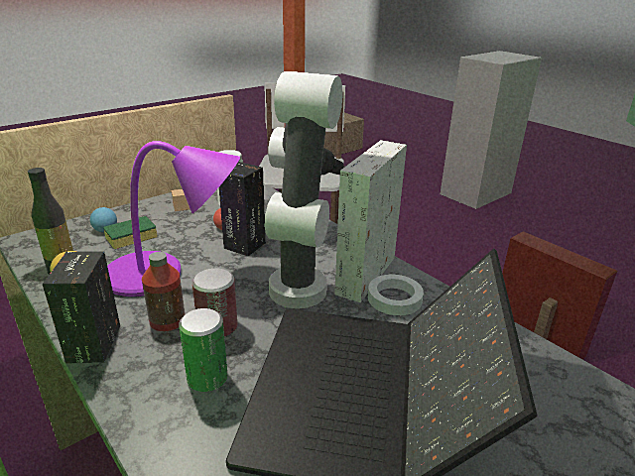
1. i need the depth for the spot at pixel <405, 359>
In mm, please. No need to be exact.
865 millimeters.
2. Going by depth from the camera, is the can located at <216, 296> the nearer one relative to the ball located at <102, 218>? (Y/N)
Y.
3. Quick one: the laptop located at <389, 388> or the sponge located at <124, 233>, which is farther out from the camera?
The sponge.
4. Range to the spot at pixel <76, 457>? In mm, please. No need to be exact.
1633 millimeters.
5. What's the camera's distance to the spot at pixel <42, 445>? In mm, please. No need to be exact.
1670 millimeters.
